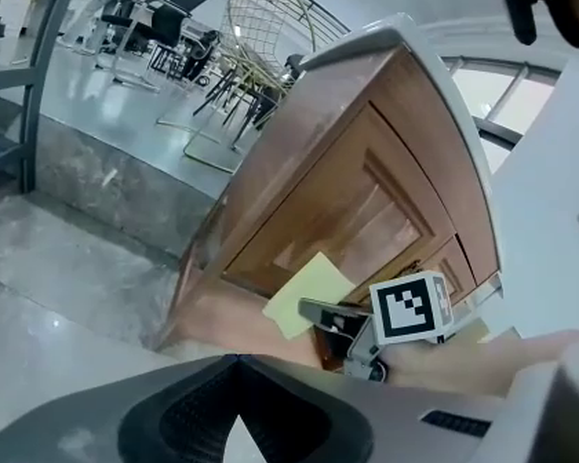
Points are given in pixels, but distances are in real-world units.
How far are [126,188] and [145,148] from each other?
15.5 centimetres

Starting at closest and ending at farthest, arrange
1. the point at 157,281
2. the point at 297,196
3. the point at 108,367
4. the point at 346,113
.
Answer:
the point at 346,113 → the point at 297,196 → the point at 108,367 → the point at 157,281

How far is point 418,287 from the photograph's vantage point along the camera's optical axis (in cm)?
20.2

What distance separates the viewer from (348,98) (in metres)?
0.206

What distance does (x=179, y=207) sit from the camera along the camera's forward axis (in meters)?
0.604

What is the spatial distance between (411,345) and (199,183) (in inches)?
25.90

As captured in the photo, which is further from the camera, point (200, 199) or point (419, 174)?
point (200, 199)

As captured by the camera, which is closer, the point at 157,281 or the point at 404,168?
the point at 404,168

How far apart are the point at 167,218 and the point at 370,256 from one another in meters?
0.605

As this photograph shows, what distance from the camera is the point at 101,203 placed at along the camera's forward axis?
0.523 meters

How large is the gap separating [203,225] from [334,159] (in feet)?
1.679

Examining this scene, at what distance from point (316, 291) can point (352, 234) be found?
98mm

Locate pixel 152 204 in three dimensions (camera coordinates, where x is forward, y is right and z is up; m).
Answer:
(0.577, -0.435, 0.098)

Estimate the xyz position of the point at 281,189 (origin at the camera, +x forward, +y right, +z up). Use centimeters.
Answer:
(23.6, -0.8, 4.7)

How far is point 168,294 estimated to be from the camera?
569mm

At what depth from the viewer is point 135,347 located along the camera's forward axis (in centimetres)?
38.7

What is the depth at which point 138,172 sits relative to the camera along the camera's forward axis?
0.515m

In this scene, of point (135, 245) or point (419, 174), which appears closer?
point (419, 174)

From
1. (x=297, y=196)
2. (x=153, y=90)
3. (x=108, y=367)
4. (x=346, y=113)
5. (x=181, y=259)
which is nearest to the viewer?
(x=346, y=113)

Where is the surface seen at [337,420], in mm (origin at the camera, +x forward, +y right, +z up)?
(49, 18, -55)

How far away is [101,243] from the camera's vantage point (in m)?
0.505

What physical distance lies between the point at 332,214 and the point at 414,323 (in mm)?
155

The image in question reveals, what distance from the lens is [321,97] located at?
277mm
